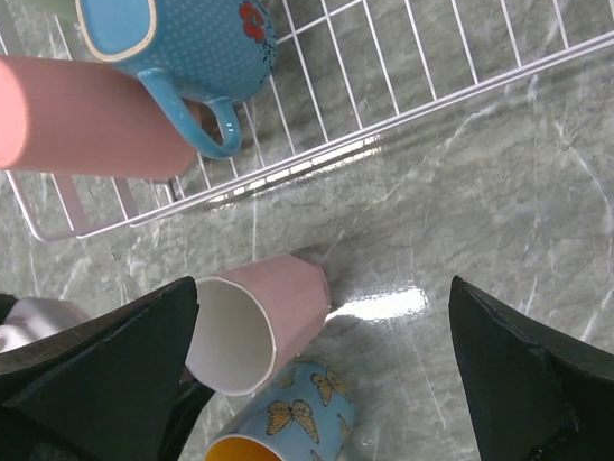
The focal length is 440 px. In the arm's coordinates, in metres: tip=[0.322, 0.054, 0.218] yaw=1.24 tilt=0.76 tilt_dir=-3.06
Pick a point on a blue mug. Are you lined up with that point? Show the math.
Blue mug: pixel (178, 28)
Going straight down, the gripper lands at: (426, 209)
Error right in the picture ≈ -0.110 m
Error up in the picture ≈ 0.109 m
Picture right, in the arm's axes = (cos(yaw), sin(yaw)) = (cos(1.24), sin(1.24)) = (0.325, 0.946)
Picture up, in the arm's axes = (-sin(yaw), cos(yaw)) = (-0.946, 0.325)
Move = error right · picture right + error up · picture up = -0.110 · (0.325, 0.946) + 0.109 · (-0.946, 0.325) = (-0.139, -0.069) m
Target = tip + move = (0.322, 0.054) + (-0.139, -0.069) = (0.183, -0.015) m
Length of the move = √((-0.139)² + (-0.069)²) = 0.155 m
Lined up (within 0.02 m)? 0.155 ≥ 0.02, so no
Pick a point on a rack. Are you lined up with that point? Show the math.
Rack: pixel (294, 140)
Going straight down, the gripper lands at: (426, 209)
Error right in the picture ≈ -0.110 m
Error up in the picture ≈ 0.053 m
Picture right, in the arm's axes = (cos(yaw), sin(yaw)) = (cos(1.24), sin(1.24)) = (0.325, 0.946)
Picture up, in the arm's axes = (-sin(yaw), cos(yaw)) = (-0.946, 0.325)
Move = error right · picture right + error up · picture up = -0.110 · (0.325, 0.946) + 0.053 · (-0.946, 0.325) = (-0.086, -0.087) m
Target = tip + move = (0.322, 0.054) + (-0.086, -0.087) = (0.236, -0.033) m
Length of the move = √((-0.086)² + (-0.087)²) = 0.122 m
Lined up (within 0.02 m)? 0.122 ≥ 0.02, so no
